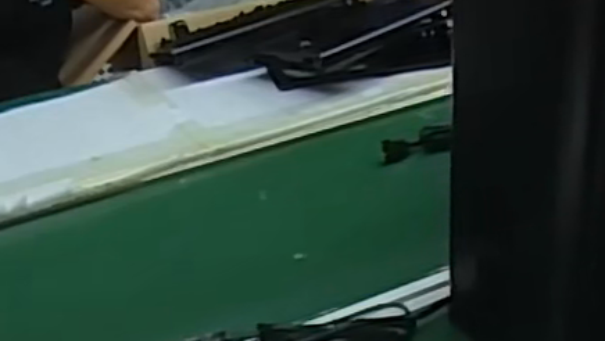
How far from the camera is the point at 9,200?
110.8 centimetres

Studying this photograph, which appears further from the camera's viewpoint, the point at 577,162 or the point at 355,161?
the point at 355,161

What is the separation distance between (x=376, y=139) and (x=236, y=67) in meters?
0.367

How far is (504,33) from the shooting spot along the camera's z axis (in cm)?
67.4

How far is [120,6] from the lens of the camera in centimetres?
164.3

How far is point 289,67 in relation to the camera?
4.846ft

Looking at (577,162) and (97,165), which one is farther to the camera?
(97,165)

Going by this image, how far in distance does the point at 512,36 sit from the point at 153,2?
1.131m

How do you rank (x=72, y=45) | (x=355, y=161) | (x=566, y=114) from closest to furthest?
(x=566, y=114) → (x=355, y=161) → (x=72, y=45)

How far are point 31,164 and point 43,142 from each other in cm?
7.9

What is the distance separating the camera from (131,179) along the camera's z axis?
1.164 metres

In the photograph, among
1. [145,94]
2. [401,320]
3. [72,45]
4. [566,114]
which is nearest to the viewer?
[566,114]

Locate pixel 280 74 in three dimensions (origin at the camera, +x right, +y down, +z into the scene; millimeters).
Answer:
(-38, -167, 1507)

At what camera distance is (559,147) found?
0.666m

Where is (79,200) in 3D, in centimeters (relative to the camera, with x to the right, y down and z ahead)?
(-29.0, 3.9, 112.5)

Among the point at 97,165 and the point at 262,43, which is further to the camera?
the point at 262,43

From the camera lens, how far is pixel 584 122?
65.0cm

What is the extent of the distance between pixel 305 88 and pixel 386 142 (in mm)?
281

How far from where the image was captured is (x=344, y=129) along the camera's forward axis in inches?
50.57

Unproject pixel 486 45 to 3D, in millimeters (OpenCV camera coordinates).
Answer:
(143, -98, 693)

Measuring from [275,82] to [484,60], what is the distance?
0.831 meters

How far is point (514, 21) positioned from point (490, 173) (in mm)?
136

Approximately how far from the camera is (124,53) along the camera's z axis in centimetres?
168.7
